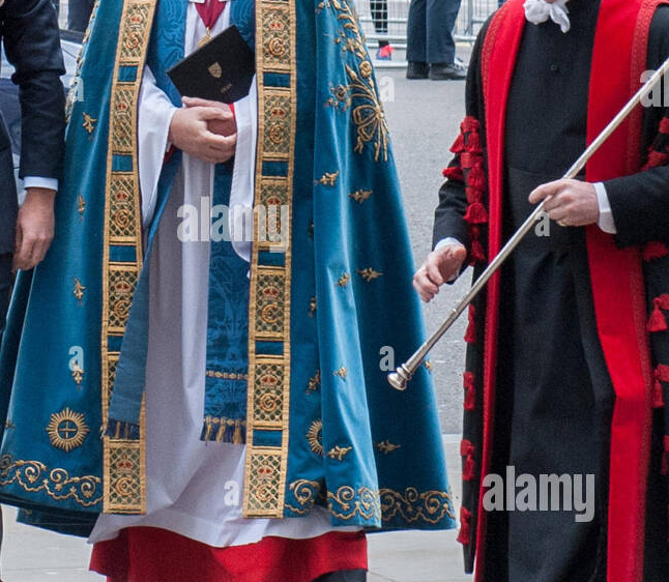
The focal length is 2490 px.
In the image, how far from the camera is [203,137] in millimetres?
5412

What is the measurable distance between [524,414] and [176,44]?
126cm

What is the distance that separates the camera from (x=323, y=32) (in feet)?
18.2

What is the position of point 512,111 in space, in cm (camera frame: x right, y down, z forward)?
(35, -36, 495)

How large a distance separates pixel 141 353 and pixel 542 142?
1110mm

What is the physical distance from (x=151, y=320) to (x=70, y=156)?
41 cm

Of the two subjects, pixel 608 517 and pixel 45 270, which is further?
pixel 45 270

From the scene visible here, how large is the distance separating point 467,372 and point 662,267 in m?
0.52

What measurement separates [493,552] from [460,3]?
12.9 meters

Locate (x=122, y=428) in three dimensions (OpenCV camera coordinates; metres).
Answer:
(-0.47, 0.30, 5.47)

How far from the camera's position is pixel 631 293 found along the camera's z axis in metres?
4.80

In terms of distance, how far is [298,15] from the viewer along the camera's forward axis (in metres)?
5.55

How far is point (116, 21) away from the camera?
5551 mm

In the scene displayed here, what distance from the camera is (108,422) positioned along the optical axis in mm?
5479

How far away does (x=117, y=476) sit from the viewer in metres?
5.47

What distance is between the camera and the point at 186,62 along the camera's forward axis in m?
5.44

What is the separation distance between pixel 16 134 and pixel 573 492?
3206 millimetres

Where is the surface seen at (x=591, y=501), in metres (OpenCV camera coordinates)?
(0.49, 0.40, 4.76)

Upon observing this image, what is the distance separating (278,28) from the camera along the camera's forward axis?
552 centimetres
